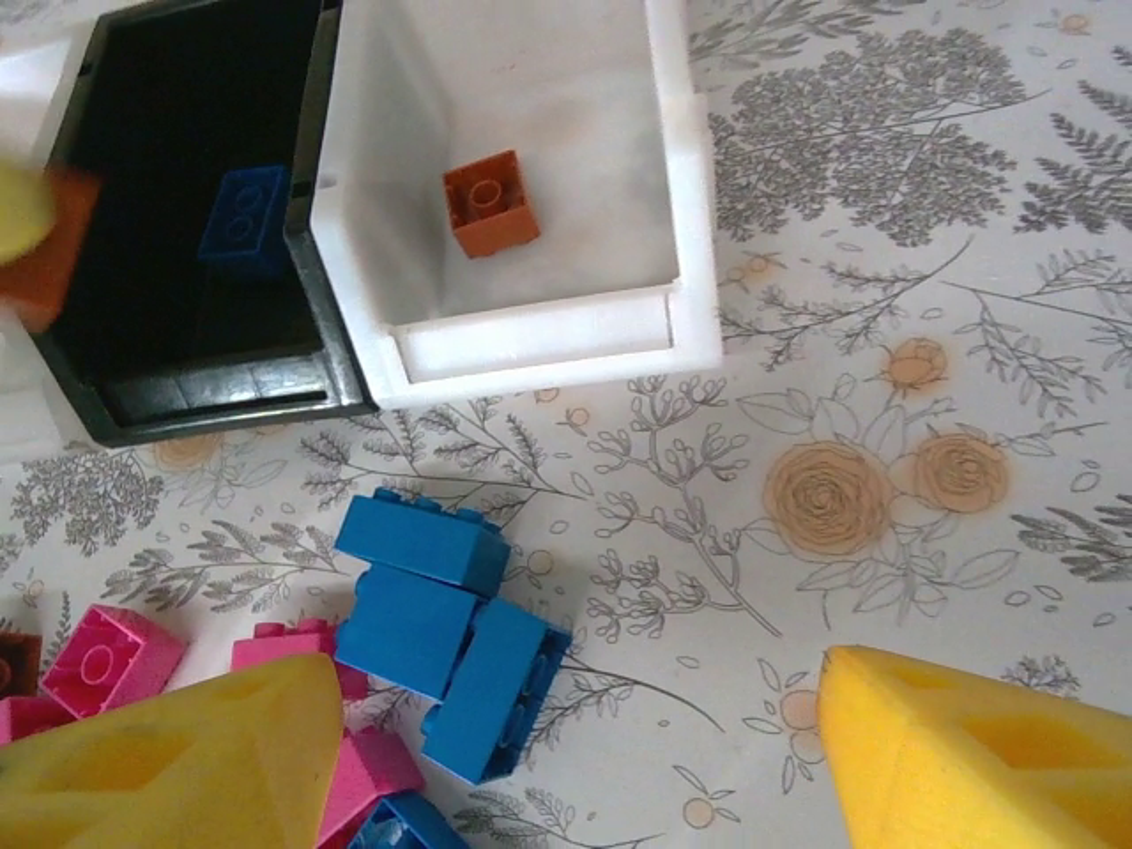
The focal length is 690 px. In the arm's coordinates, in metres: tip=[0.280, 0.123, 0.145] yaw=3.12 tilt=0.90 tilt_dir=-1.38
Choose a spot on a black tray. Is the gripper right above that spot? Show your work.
Black tray: pixel (195, 397)
Where the gripper would land: (690, 717)
Gap right in the image ≈ -0.167 m
Gap up in the image ≈ 0.111 m
Image right, in the arm's axes = (cos(yaw), sin(yaw)) = (cos(3.12), sin(3.12)) = (-1.000, 0.022)
Image up, in the arm's axes = (-sin(yaw), cos(yaw)) = (-0.022, -1.000)
Move = gap right * image right + gap up * image up = -0.167 * (-1.000, 0.022) + 0.111 * (-0.022, -1.000) = (0.165, -0.115) m
Target = tip + move = (0.280, 0.123) + (0.165, -0.115) = (0.445, 0.008) m
Length of the move = sqrt(0.165^2 + (-0.115)^2) = 0.201 m
Lined up (within 0.02 m)? 0.201 >= 0.02, so no
